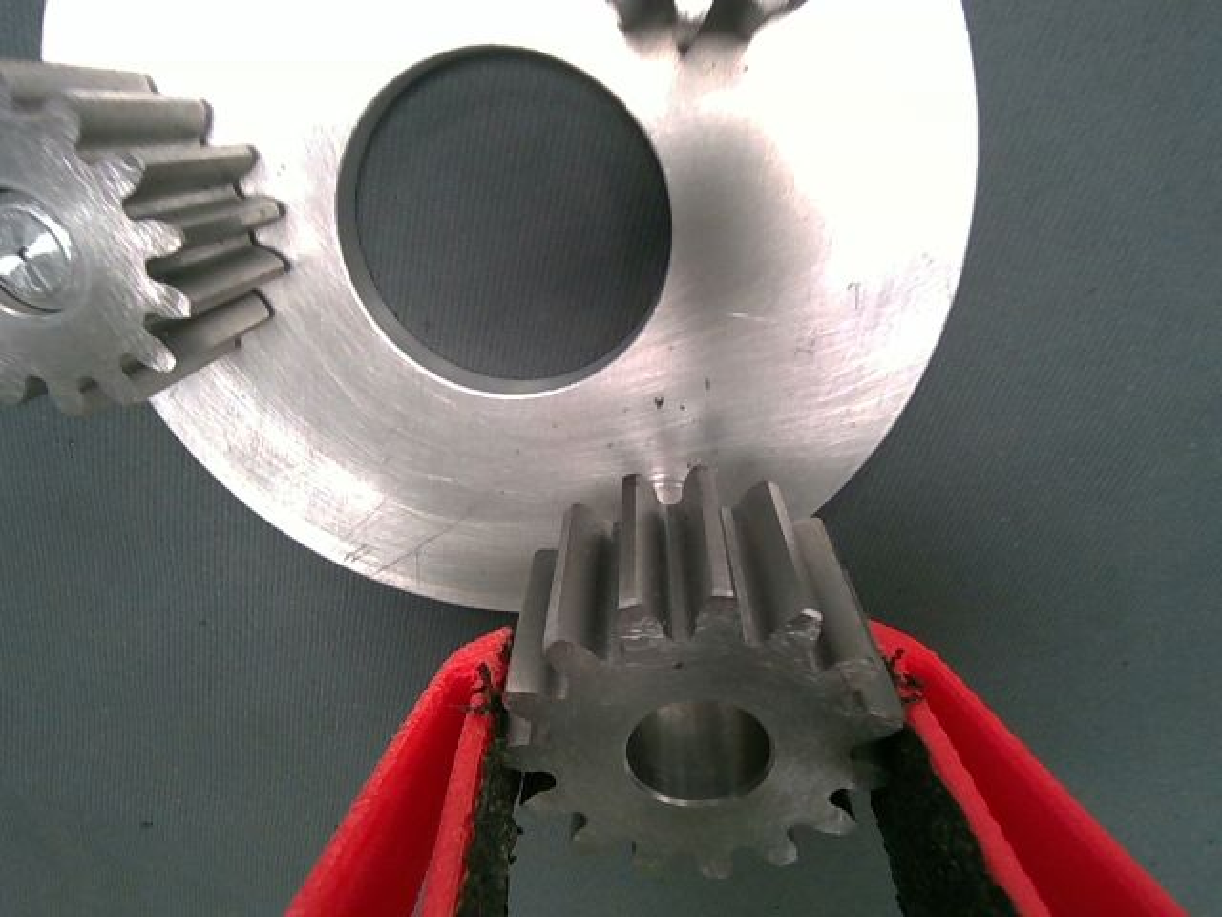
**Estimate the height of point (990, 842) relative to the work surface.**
Approximately 3.0 inches

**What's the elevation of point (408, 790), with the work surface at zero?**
Approximately 2.8 inches

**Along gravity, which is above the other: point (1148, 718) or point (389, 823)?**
Point (389, 823)

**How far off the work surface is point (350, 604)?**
Approximately 0.0 inches

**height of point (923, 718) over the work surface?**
Approximately 2.5 inches

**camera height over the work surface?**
Approximately 4.7 inches

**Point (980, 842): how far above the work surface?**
Approximately 3.0 inches

